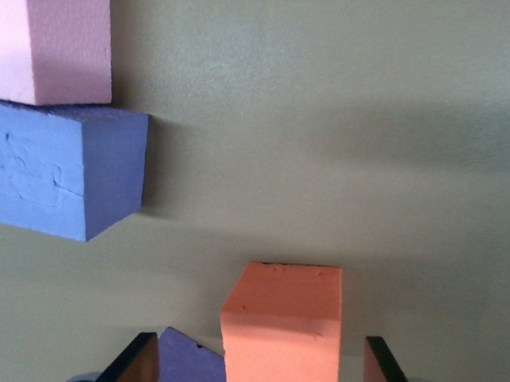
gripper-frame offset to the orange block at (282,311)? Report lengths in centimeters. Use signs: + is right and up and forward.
[+1.0, +1.4, +1.8]

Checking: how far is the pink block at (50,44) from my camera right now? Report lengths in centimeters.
15.9

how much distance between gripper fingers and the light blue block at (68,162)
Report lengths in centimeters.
12.8

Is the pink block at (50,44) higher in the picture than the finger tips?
yes

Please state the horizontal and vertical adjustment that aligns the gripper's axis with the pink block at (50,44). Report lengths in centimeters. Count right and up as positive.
[-9.7, +14.3]

